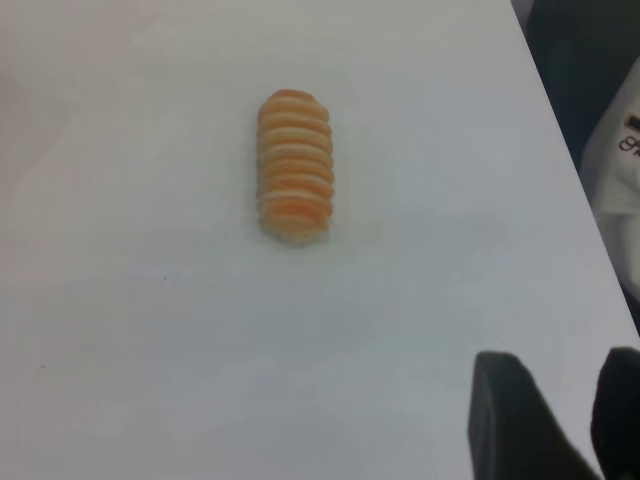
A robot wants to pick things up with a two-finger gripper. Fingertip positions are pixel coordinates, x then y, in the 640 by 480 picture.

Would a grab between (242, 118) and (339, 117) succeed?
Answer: No

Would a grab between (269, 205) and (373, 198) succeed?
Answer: No

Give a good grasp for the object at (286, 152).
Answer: [[246, 169], [343, 168]]

